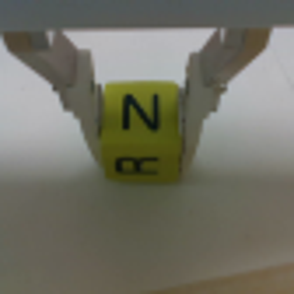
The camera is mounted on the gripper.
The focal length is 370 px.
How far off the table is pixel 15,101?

0.0 cm

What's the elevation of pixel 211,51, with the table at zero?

6.7 cm

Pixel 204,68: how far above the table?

5.8 cm

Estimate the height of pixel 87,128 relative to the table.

3.1 cm

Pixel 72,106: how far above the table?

4.4 cm

